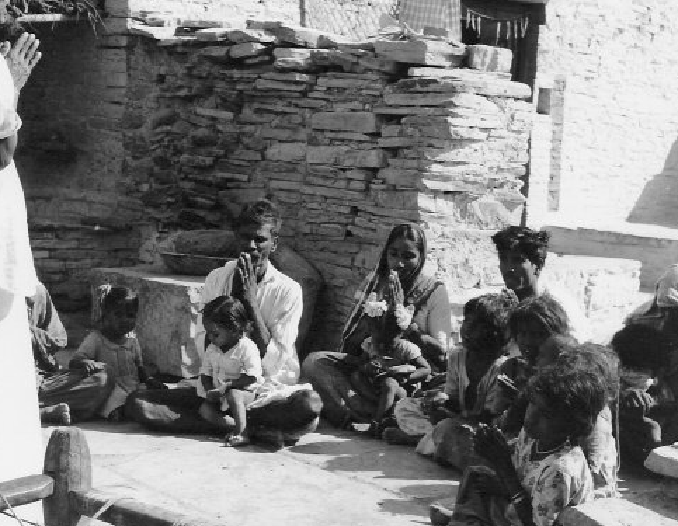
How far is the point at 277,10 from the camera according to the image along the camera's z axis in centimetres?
986

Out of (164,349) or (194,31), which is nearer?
(164,349)

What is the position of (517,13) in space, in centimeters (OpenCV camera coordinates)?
(194, -272, 1298)

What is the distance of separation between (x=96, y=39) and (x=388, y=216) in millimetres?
3149

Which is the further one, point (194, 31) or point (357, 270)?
point (194, 31)

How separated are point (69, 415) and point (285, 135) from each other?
278cm

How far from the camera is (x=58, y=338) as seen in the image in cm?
638

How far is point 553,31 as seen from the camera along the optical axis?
13232mm

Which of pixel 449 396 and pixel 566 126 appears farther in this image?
pixel 566 126

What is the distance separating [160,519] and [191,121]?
591 centimetres

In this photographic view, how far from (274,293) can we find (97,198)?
3.32 metres

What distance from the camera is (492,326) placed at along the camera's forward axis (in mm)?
5577

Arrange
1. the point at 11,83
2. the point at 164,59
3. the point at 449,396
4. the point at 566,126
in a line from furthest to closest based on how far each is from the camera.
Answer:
the point at 566,126
the point at 164,59
the point at 449,396
the point at 11,83

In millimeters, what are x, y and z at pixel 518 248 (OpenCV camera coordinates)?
(875, -68, 5820)

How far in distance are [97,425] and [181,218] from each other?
8.22 ft

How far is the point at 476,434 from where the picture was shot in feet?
13.7

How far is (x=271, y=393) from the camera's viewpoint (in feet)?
19.4

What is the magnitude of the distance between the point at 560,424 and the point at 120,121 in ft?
18.8

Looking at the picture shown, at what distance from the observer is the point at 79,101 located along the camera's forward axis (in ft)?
30.5

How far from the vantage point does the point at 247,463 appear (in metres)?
5.52

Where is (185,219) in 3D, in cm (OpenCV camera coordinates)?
(-107, -31, 834)

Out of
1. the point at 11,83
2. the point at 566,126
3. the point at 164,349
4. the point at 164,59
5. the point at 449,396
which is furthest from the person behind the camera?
the point at 566,126

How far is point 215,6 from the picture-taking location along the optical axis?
9.33 m
